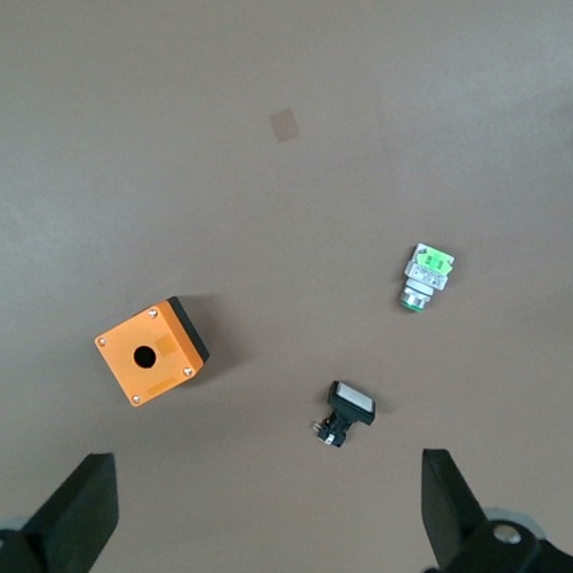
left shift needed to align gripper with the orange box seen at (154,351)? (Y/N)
Y
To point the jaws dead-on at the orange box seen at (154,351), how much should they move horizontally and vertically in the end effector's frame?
left 5.3 inches, then down 1.9 inches
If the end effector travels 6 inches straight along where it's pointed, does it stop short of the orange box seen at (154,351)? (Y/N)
Y
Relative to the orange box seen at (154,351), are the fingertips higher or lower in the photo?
lower
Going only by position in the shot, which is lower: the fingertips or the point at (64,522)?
the point at (64,522)
